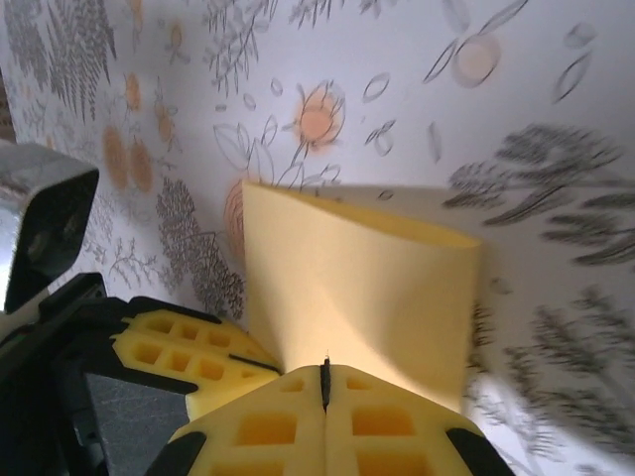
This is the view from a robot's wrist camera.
| depth to point (475, 229) | 9 cm. |
| deeper object, the folded sheet @ (346, 288) vs point (305, 352) | Point (305, 352). |
| further back: point (584, 154) or point (128, 89) | Point (128, 89). |
| point (389, 376) range from camera | 11 cm. |
